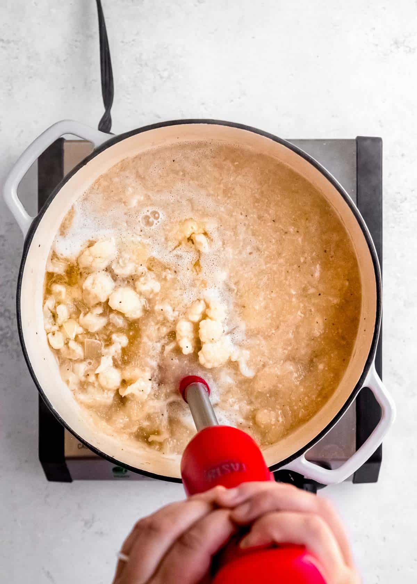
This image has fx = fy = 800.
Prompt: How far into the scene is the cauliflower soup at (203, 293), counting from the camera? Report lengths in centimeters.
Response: Approx. 68.7 cm.

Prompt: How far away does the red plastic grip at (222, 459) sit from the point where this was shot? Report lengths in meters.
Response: Approx. 0.492 m.

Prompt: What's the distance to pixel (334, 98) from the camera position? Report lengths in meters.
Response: Approx. 0.775 m.

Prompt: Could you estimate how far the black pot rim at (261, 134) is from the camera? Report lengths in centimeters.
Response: Approx. 61.9 cm.

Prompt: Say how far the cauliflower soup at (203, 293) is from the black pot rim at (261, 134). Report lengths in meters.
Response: Approx. 0.148 m.

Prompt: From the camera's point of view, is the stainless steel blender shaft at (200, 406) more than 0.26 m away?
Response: Yes.

